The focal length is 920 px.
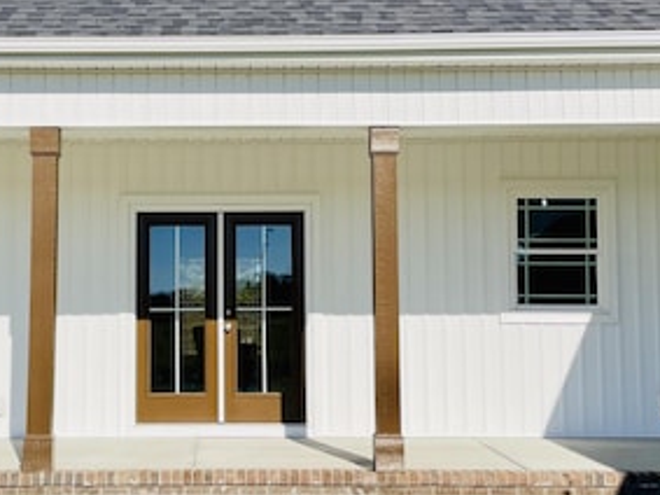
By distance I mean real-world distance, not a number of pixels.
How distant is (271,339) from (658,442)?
3453 mm

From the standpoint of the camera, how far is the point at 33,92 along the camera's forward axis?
258 inches

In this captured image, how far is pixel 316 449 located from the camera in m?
7.48

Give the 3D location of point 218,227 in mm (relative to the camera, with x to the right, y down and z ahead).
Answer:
(-1040, -183, 8431)

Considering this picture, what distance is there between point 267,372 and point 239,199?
5.25ft

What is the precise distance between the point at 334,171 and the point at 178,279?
5.71 feet

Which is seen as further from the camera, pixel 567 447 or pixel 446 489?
pixel 567 447

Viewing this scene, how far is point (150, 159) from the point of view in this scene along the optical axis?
8320mm

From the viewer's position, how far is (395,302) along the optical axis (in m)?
6.66

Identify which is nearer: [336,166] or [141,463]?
[141,463]

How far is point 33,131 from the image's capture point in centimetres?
653

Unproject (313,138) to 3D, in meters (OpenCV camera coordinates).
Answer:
(-0.16, -0.97, 8.28)

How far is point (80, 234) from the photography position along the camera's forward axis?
8202mm

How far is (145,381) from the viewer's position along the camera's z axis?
8.24 m

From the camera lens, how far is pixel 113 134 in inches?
279

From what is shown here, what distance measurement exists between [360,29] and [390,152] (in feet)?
3.11

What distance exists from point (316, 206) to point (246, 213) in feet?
2.11

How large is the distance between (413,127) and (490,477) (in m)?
2.57

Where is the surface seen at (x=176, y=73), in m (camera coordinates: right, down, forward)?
(-1.13, -1.28, 6.69)

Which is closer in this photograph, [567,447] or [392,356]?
[392,356]

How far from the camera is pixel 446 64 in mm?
6832
